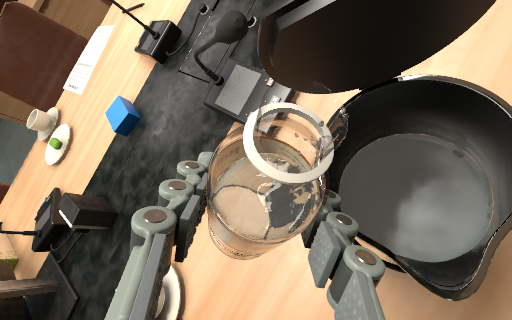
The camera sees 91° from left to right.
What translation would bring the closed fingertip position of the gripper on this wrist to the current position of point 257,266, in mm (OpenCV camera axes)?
(2, 157, 266)

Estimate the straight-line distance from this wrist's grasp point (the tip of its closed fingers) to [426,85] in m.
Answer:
0.14

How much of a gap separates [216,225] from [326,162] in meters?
0.07

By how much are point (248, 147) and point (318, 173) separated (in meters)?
0.02

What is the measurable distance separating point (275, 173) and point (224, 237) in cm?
6.5

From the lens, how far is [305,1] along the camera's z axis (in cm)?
10.3

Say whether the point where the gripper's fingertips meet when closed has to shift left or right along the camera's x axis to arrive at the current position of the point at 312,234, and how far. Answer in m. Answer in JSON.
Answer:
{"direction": "right", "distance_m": 0.027}

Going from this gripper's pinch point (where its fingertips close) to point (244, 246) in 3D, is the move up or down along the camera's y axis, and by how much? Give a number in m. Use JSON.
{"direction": "down", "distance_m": 0.023}

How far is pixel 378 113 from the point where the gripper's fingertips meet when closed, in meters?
0.15

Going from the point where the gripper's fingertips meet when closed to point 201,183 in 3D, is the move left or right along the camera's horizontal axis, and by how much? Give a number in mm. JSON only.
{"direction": "left", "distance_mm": 27}

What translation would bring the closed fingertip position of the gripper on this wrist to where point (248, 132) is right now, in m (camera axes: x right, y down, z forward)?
(-0.003, -0.028, -0.068)

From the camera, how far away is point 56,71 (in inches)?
55.12

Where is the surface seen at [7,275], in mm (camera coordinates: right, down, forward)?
(-704, 327, 712)

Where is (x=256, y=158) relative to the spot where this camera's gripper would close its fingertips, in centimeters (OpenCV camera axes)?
(-0.1, -1.9, -7.1)

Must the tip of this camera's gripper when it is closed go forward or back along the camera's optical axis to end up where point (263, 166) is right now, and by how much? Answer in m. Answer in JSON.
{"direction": "back", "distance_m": 0.072}

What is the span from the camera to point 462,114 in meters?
0.20

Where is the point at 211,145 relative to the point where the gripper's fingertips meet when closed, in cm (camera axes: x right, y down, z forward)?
(-9.7, -5.0, 39.3)

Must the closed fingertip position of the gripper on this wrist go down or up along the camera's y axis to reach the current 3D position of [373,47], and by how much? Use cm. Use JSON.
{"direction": "up", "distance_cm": 7.8}

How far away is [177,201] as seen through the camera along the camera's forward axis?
0.10m

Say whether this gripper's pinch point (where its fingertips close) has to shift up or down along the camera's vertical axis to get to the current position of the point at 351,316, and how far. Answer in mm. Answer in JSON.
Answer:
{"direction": "down", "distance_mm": 31}
